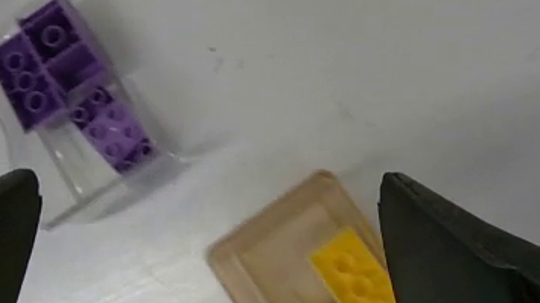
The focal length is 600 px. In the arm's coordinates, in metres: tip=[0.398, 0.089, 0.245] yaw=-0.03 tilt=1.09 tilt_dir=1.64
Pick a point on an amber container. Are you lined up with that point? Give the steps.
Amber container: at (262, 274)
Spot straight below the gripper: (287, 217)
Error right in the picture ≈ -0.016 m
Error up in the picture ≈ -0.034 m
Picture right, in the arm's axes = (cos(yaw), sin(yaw)) = (cos(-0.03), sin(-0.03)) = (1.000, -0.030)
Picture up, in the arm's axes = (-sin(yaw), cos(yaw)) = (0.030, 1.000)
Move = error right · picture right + error up · picture up = -0.016 · (1.000, -0.030) + (-0.034) · (0.030, 1.000) = (-0.017, -0.034) m
New position = tip + move = (0.398, 0.089) + (-0.017, -0.034) = (0.381, 0.055) m
Length of the move = √((-0.017)² + (-0.034)²) = 0.038 m
Lined up (within 0.02 m)? 0.038 ≥ 0.02, so no
